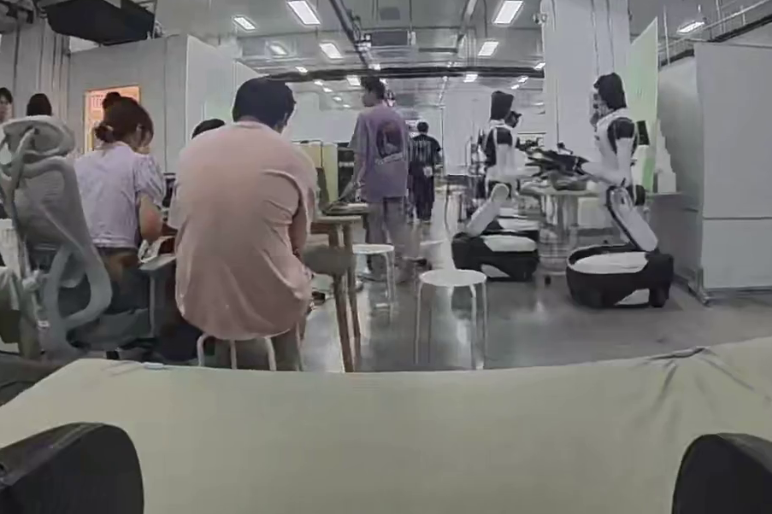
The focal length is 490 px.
(1) Along whichever side is longest, how long is the shirt at column 246, row 190?
Options: 0.66 m | 1.40 m
Solution: 0.66 m
(2) How much distance separates the camera from the shirt at column 246, row 190?
Options: 1.35 m | 0.77 m
Solution: 1.35 m
